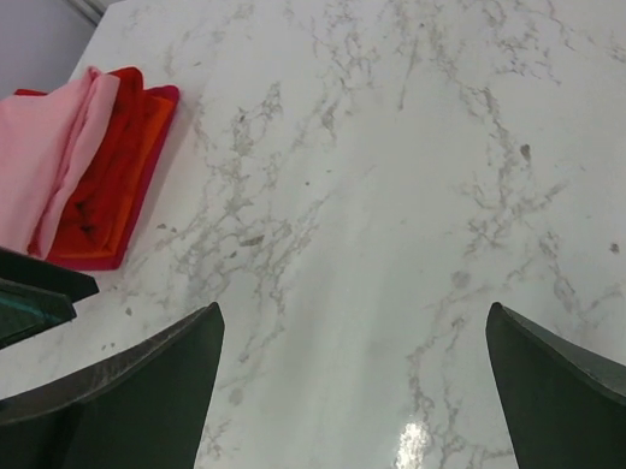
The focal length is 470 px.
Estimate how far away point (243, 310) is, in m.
0.39
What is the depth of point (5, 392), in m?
0.49
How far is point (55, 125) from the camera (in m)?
0.46
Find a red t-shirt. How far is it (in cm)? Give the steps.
Location: (127, 161)
Edge pixels: (87, 219), (138, 71)
Size in the image = sqrt((138 - 87)^2 + (219 - 71)^2) = 157 px
Real size: about 16.6 cm
Depth = focal length * real size / size in the image = 470 * 16.6 / 157 = 49.7 cm
